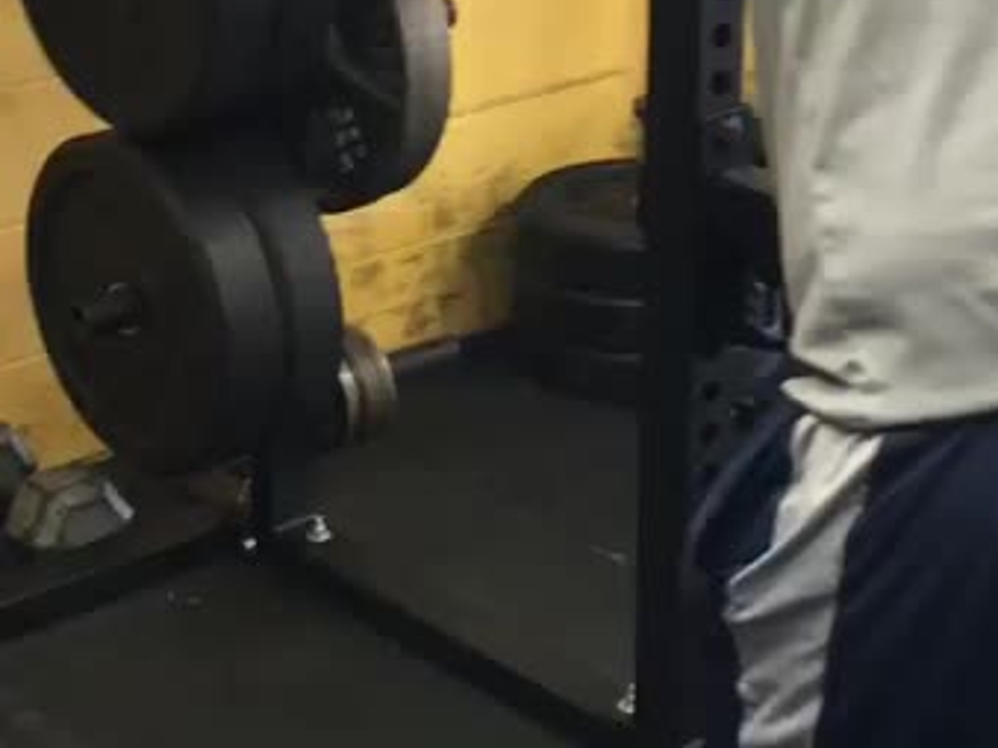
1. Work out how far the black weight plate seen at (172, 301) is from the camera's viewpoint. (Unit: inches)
Roughly 162.5 inches.
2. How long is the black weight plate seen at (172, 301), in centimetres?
Looks like 43.8 centimetres.
